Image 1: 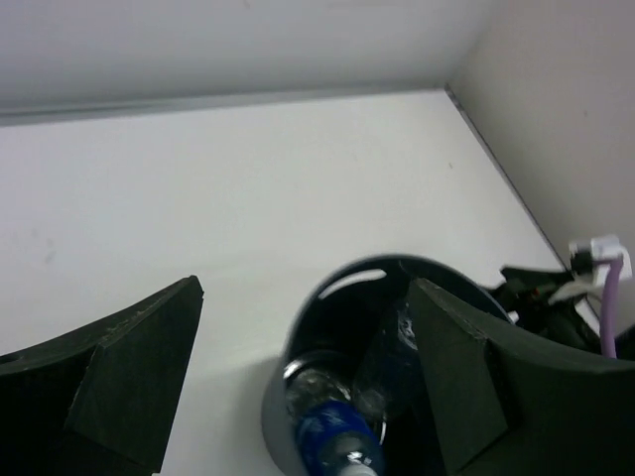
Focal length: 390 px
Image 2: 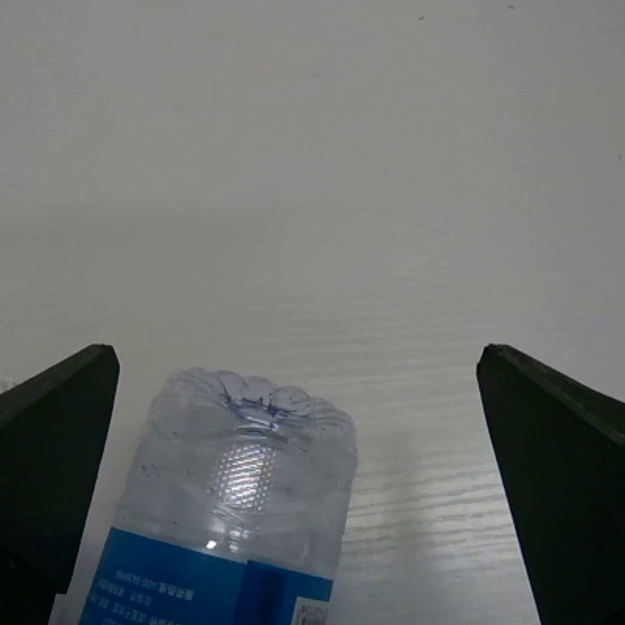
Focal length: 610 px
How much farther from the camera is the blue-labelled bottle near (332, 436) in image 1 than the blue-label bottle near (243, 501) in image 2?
17.3cm
